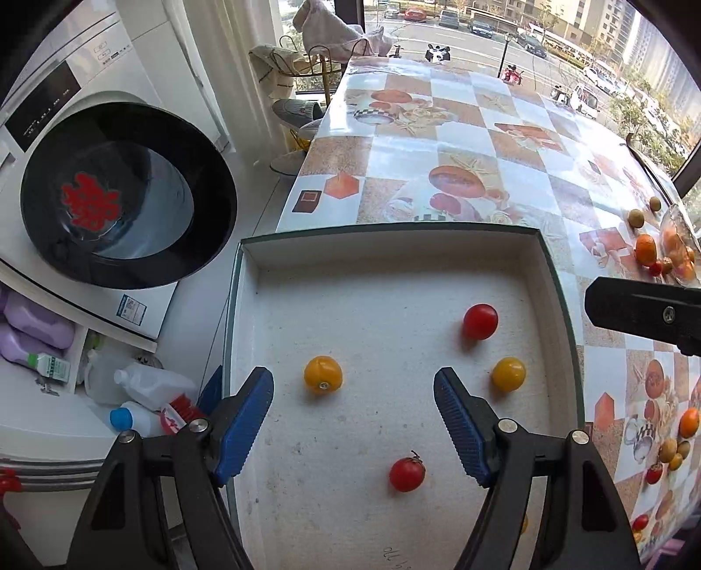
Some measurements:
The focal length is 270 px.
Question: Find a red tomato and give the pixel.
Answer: (406,474)

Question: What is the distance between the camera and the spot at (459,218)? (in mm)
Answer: 202 mm

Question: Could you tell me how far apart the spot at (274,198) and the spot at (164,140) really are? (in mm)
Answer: 708 mm

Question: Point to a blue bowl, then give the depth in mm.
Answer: I don't see any blue bowl in this image.

